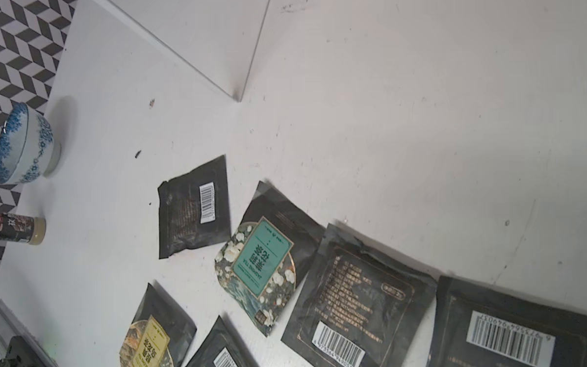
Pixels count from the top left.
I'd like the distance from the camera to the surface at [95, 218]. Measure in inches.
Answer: 15.1 in
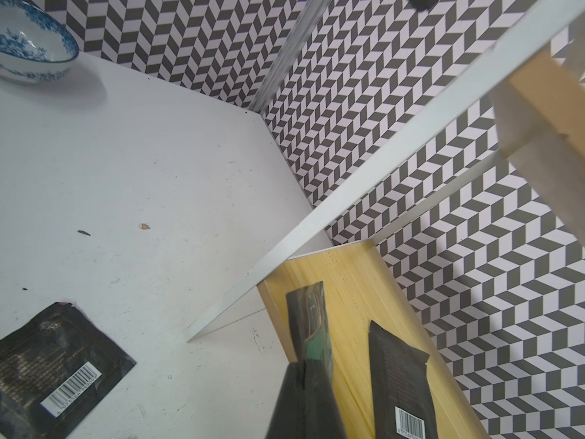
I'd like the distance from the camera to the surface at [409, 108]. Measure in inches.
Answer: 18.4 in
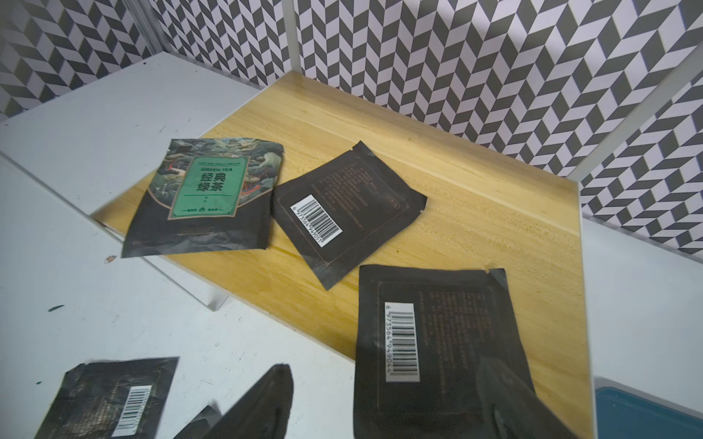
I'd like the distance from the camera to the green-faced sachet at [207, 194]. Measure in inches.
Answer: 6.0 in
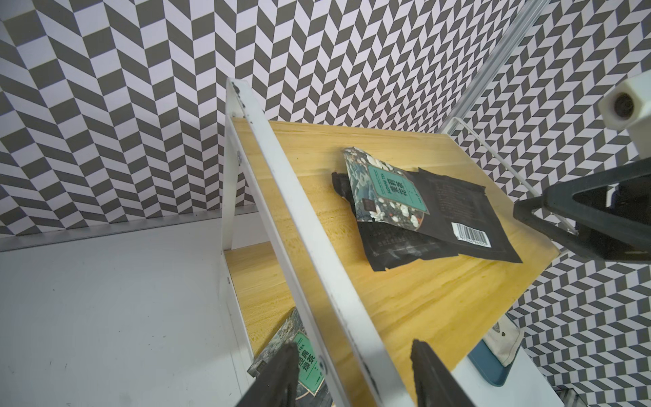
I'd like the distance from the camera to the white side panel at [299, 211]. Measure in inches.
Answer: 4.7 in
